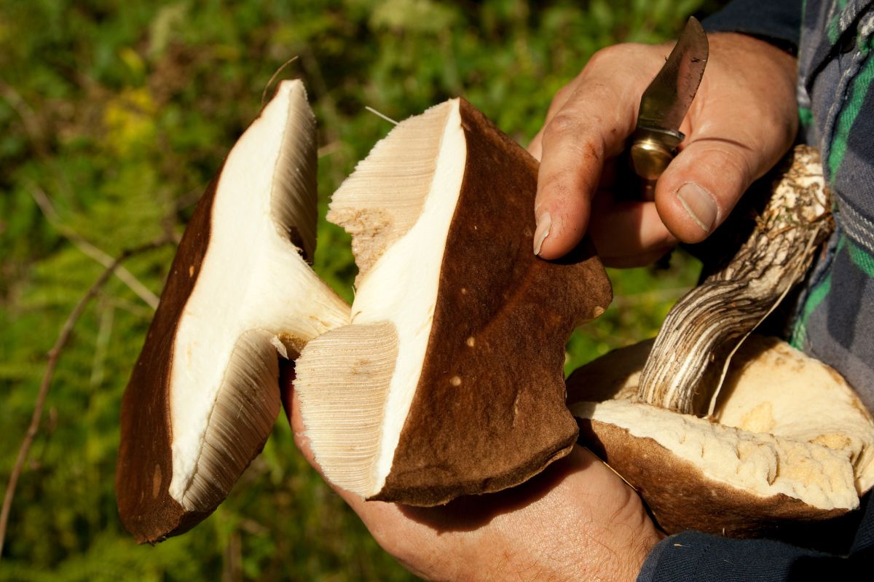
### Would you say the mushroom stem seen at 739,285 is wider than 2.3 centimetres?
Yes.

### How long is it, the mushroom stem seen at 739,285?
10.5 centimetres.

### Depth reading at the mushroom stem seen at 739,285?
33.8 centimetres.

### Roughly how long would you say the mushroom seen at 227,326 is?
15.2 centimetres.

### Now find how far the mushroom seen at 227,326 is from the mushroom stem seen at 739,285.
17.4 centimetres.

